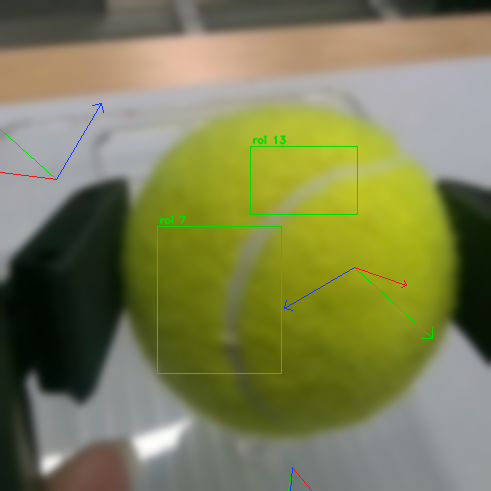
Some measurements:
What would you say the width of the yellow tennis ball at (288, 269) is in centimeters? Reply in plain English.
6.8 centimeters, roughly.
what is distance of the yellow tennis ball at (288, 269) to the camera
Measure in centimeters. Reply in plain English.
The depth is 7.5 centimeters.
